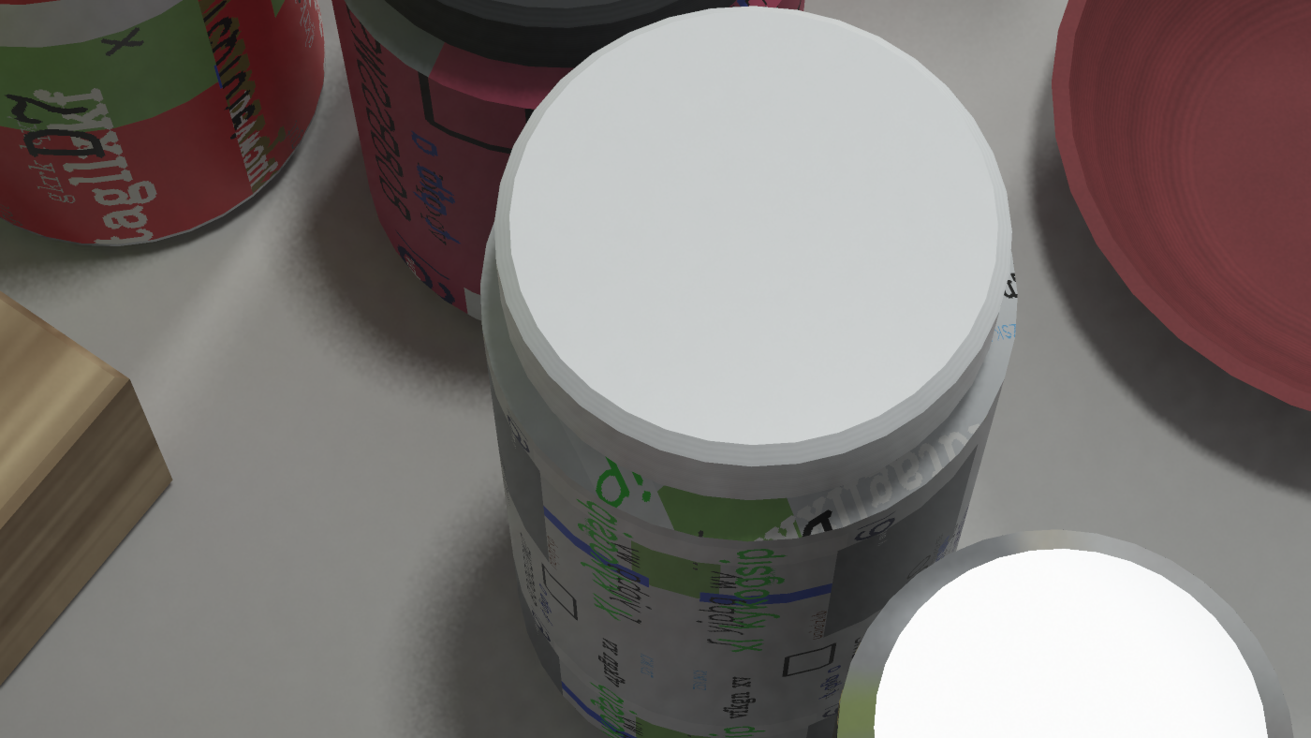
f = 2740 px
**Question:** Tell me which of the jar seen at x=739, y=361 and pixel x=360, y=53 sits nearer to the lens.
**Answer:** the jar seen at x=739, y=361

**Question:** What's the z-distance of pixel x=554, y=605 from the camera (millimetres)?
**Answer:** about 408 millimeters

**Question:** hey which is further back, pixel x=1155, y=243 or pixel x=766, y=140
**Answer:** pixel x=1155, y=243

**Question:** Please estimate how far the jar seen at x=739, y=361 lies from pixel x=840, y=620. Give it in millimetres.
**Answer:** about 62 millimeters

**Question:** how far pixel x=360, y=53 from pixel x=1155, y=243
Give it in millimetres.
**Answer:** about 146 millimeters

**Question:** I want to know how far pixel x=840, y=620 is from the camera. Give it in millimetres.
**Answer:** about 384 millimeters

